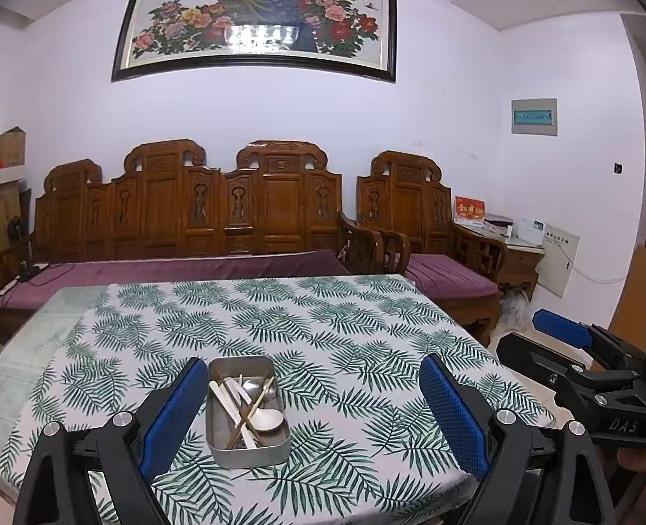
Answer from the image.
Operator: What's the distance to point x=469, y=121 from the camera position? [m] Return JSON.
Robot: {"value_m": 1.77}
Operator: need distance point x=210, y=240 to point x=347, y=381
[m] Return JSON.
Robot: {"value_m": 1.25}
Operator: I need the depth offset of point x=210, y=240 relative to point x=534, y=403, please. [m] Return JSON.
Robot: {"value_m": 1.07}
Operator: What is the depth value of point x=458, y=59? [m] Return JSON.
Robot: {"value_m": 1.59}
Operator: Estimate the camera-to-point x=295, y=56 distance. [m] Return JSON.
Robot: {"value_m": 1.40}
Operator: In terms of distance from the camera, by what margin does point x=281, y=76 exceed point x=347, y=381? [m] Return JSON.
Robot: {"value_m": 0.90}
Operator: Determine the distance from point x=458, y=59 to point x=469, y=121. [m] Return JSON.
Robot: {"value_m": 0.53}
